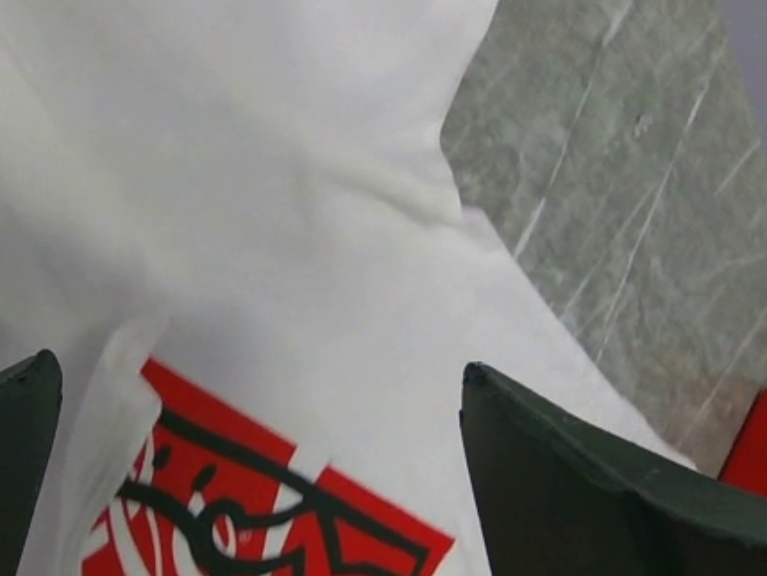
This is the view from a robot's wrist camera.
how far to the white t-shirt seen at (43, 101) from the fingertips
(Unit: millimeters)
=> 98
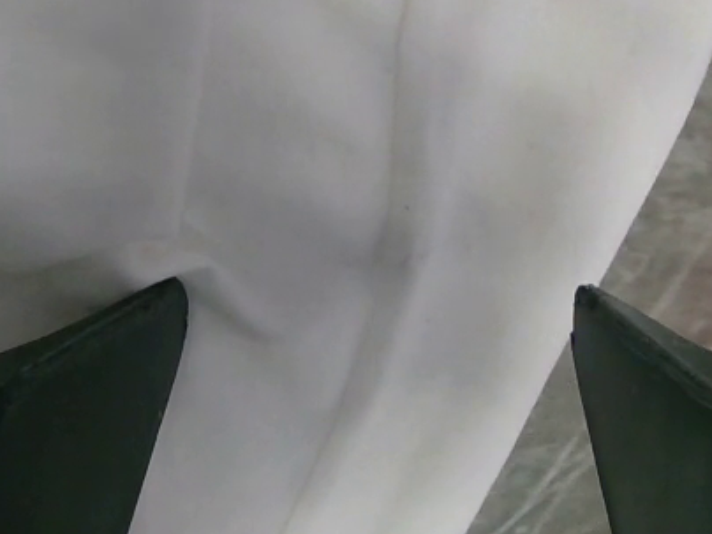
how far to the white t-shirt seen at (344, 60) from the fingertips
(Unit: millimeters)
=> 51
